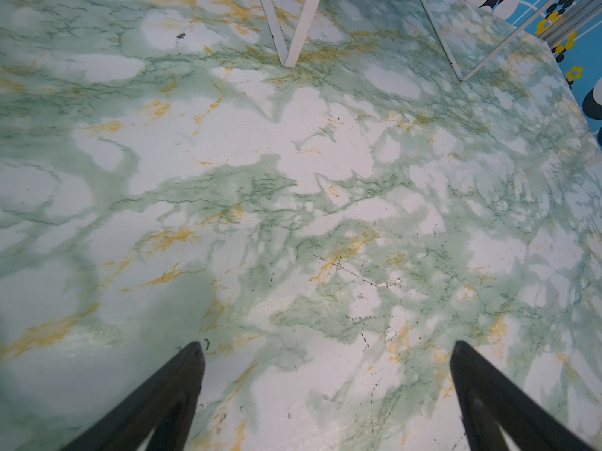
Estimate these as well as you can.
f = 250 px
Say how far the surface at (381, 432) is from the surface at (403, 350).
Options: 5.4 cm | 9.5 cm
=> 5.4 cm
Is the surface at (231, 88) nearer to the camera than the surface at (500, 26), or the other way round?
Options: the surface at (231, 88) | the surface at (500, 26)
=> the surface at (231, 88)
Tell me which of the surface at (394, 347) and the surface at (324, 43) is more distant from the lens.
Options: the surface at (324, 43) | the surface at (394, 347)
=> the surface at (324, 43)
Does the surface at (110, 230) or the surface at (403, 350) sit farther from the camera?
Options: the surface at (403, 350) | the surface at (110, 230)
=> the surface at (403, 350)
What's the distance from my viewpoint to the surface at (381, 432)?
Options: 5.6 cm | 10.0 cm | 18.1 cm | 32.7 cm
=> 18.1 cm
The surface at (110, 230) to the surface at (324, 43), how far?
Options: 50.3 cm | 25.9 cm | 13.4 cm
=> 25.9 cm
